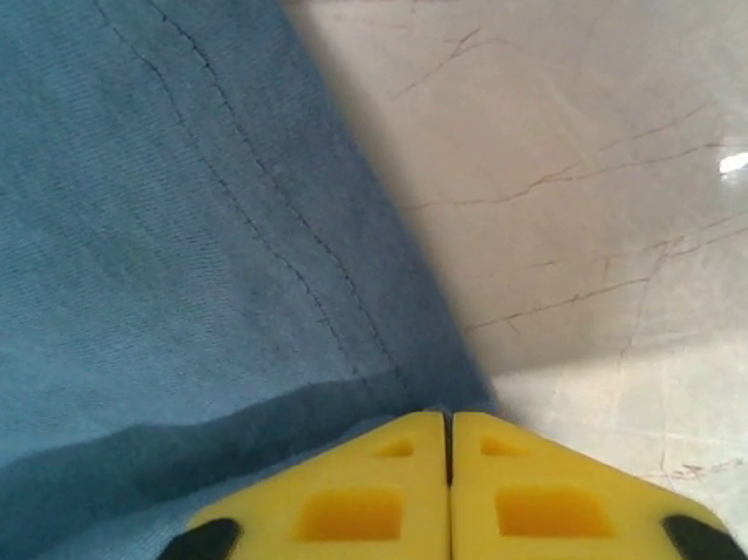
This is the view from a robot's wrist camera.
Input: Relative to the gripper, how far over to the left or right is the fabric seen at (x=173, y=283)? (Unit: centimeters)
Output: Left by 4 centimeters.
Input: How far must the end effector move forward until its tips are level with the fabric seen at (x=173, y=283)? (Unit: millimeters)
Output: About 6 millimeters.
